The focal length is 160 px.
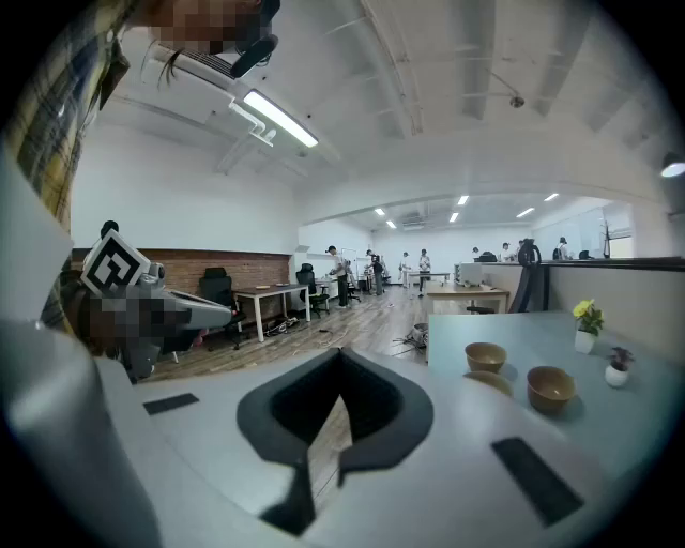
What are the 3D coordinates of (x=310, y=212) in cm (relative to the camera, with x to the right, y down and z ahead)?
(-70.8, -128.2, 343.3)

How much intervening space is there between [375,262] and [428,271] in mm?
1738

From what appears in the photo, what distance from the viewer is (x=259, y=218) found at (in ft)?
9.229

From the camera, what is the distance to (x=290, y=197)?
3.455m

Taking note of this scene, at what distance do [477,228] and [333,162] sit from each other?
522.3 centimetres

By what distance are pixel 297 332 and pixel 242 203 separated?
2.454m

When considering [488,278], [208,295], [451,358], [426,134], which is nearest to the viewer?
[451,358]

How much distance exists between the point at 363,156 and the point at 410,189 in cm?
120.4

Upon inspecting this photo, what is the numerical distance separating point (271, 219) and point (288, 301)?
1743mm

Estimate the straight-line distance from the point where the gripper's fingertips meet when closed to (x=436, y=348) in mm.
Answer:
503

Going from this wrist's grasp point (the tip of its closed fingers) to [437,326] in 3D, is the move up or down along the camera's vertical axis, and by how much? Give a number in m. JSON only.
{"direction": "down", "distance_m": 0.196}

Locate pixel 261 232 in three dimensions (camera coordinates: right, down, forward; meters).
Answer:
(-1.552, -0.714, 2.856)

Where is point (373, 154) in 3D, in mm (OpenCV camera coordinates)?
(587, -2240, 2708)

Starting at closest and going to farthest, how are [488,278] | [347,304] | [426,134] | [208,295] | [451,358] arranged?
[451,358] < [488,278] < [208,295] < [426,134] < [347,304]

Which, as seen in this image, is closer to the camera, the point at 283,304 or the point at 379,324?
the point at 379,324

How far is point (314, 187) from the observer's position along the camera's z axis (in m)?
3.394

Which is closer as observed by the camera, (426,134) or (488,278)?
(488,278)

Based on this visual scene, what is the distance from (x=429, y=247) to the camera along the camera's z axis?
17.399 feet

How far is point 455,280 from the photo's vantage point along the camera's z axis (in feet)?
6.225

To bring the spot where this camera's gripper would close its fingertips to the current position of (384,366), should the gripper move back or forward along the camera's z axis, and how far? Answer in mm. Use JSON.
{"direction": "back", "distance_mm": 29}

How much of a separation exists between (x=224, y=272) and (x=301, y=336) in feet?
5.290

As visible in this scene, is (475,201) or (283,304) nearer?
(283,304)

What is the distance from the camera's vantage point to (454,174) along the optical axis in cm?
211.9

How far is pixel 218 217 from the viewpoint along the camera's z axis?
217.8cm

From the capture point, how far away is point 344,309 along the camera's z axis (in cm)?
369.2

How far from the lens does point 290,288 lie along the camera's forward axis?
2.731 metres

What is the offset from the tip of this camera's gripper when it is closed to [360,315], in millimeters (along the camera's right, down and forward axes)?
(369, 889, 3161)
